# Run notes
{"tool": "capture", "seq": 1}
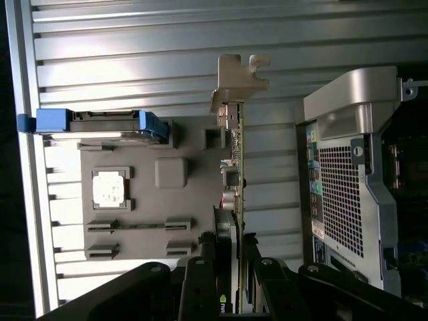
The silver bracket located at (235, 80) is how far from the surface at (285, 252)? About 33.1 centimetres
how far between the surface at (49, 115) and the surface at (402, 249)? About 47.4 centimetres
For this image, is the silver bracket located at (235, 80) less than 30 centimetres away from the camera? Yes
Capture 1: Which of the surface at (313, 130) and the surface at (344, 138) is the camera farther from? The surface at (313, 130)
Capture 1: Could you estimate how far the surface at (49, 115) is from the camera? About 22.8 centimetres
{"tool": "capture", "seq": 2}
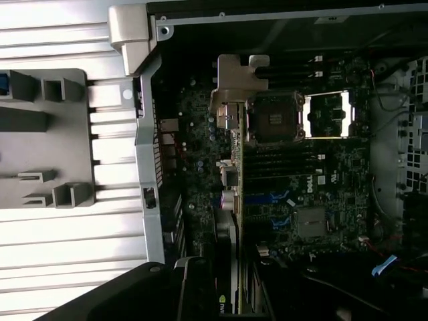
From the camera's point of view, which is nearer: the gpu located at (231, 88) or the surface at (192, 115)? The gpu located at (231, 88)
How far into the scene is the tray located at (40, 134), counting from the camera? About 39.1 centimetres
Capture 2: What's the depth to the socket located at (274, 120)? About 38.0 centimetres
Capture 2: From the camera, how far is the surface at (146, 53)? About 22.6 centimetres
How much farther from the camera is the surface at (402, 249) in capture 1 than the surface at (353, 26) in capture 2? 9.0 centimetres
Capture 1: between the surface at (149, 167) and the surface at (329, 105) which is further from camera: The surface at (149, 167)
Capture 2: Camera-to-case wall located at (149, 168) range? About 23.7 centimetres
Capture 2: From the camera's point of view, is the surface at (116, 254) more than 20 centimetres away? Yes
